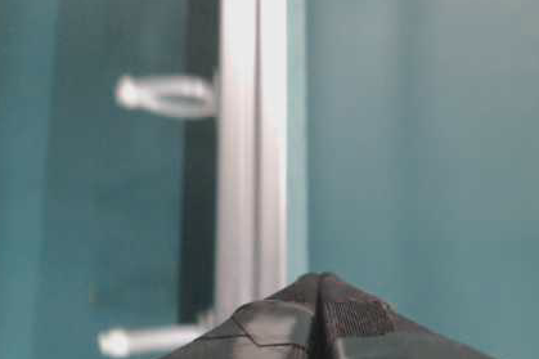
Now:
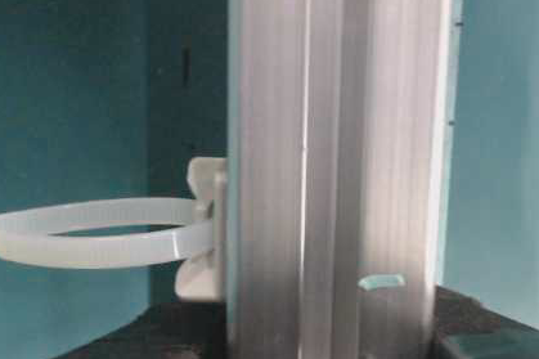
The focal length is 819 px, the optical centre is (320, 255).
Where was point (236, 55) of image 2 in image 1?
[220, 250]
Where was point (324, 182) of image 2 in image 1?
[246, 285]
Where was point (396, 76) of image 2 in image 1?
[267, 255]
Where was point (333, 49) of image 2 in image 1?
[248, 247]
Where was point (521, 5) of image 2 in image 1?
[332, 256]
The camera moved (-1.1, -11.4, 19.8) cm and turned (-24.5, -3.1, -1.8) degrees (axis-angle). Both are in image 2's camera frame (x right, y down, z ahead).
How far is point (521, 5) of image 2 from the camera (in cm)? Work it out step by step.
Match in image 1: (332, 256)
Lens distortion: small
Without the rotation = (332, 256) rotated by (24.5, 3.1, 1.8) degrees = (386, -116)
Disparity in x = 386 - 521 = -135 px
Pixels from centre = 386 - 320 = 66 px
Depth = (focal length * move right - pixels from centre * move ahead) / disparity = (819 * (-1.1) - 66 * 19.8) / (-135) = (-900.9 - 1306.8) / (-135) = -2207.7 / (-135) = 16.4 cm
